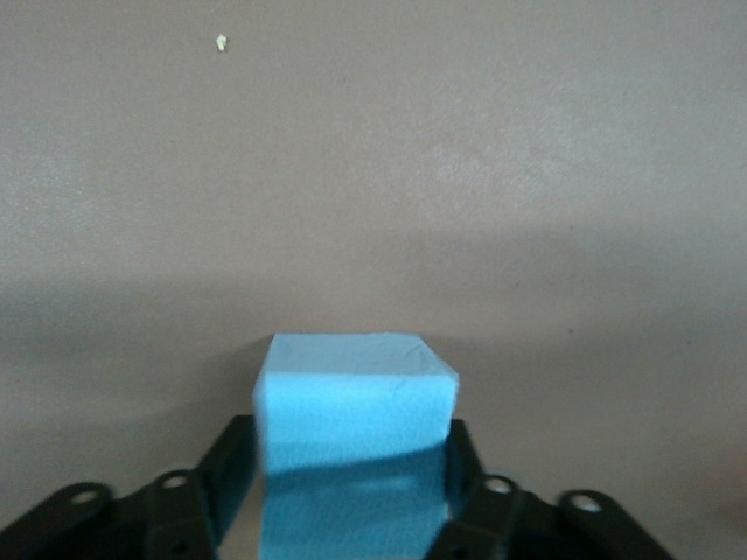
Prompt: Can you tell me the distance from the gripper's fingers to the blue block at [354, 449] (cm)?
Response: 2.7 centimetres

